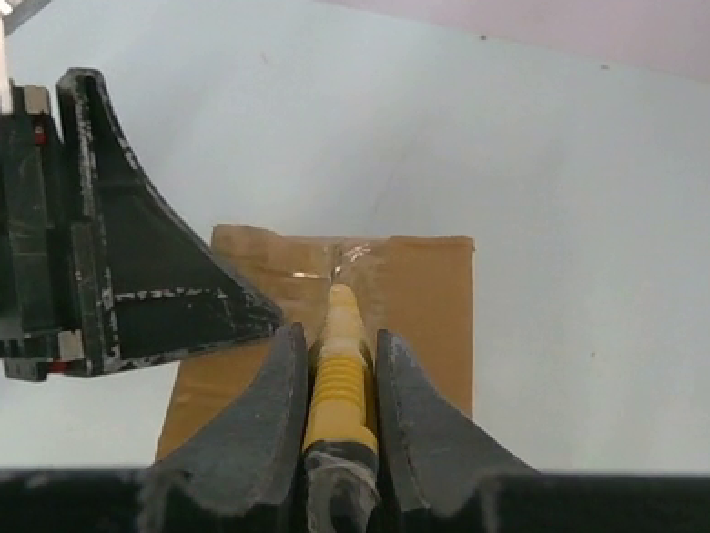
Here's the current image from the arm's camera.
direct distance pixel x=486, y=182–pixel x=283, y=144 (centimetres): 15
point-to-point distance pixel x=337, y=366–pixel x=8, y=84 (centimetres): 19
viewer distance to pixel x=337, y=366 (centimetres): 12
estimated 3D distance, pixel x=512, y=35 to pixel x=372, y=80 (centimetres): 11
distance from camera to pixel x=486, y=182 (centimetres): 49
